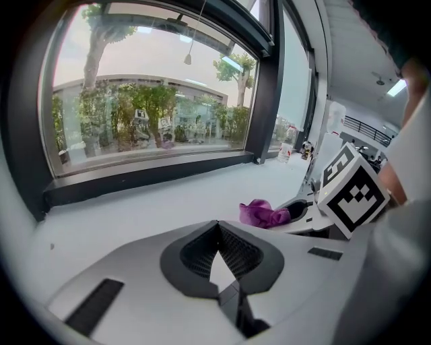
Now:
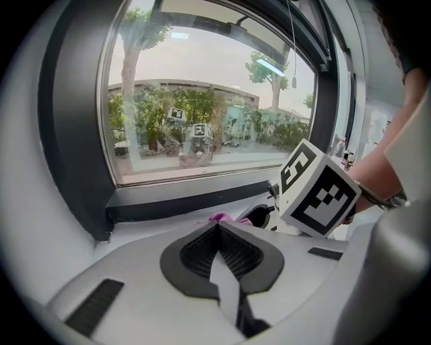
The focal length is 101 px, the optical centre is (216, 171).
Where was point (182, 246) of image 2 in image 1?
on the gripper
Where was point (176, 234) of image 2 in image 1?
on the gripper
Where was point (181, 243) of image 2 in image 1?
on the gripper
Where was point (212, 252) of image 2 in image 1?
on the gripper
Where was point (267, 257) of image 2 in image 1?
on the gripper
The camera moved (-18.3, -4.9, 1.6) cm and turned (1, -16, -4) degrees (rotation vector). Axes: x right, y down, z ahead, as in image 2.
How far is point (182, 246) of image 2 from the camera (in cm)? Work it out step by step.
In image 1: it moves with the camera, so can't triangulate
Estimated depth ~ 5.8 cm
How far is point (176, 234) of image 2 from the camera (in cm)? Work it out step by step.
In image 1: it moves with the camera, so can't triangulate
Estimated depth ~ 7.4 cm
